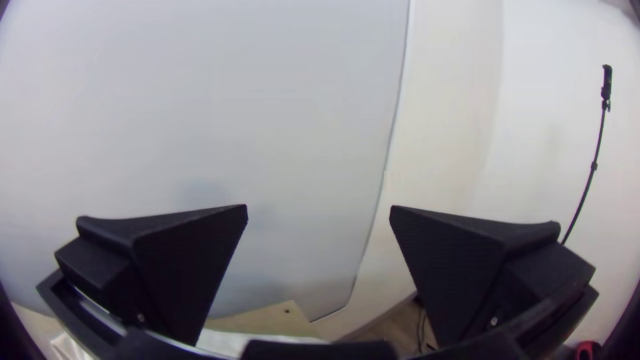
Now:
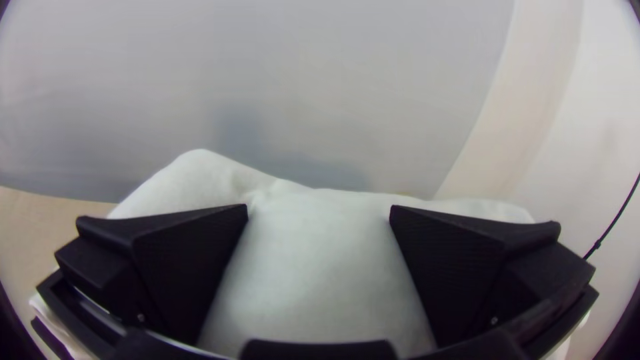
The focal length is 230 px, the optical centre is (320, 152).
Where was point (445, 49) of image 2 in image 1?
[315, 166]
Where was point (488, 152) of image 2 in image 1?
hidden
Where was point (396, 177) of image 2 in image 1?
[307, 274]
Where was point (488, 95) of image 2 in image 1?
[386, 178]
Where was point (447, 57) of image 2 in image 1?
[319, 172]
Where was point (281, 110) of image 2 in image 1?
hidden
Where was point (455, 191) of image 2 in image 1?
[383, 261]
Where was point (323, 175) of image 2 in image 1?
[236, 289]
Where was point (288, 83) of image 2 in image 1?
hidden
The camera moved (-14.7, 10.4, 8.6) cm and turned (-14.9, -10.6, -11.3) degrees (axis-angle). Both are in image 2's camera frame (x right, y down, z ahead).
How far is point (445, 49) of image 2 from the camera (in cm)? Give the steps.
Same point in image 1: (315, 166)
Lens distortion: too large to triangulate
Estimated depth ≈ 33.3 cm
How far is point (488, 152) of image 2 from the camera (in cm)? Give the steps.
Same point in image 1: hidden, so can't triangulate
Estimated depth ≈ 58.6 cm
